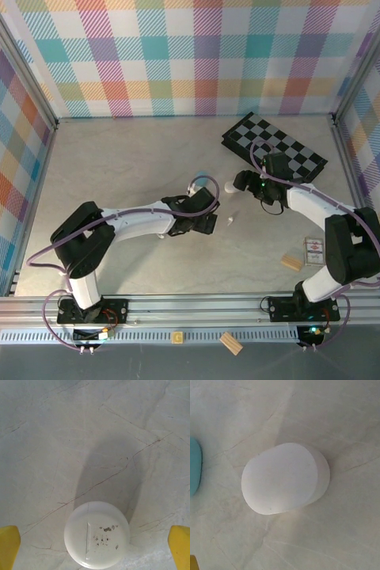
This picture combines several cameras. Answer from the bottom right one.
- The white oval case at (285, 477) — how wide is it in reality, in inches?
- 1.6 in
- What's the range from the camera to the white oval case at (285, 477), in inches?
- 5.9 in
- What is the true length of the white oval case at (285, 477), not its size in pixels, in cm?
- 6.0 cm
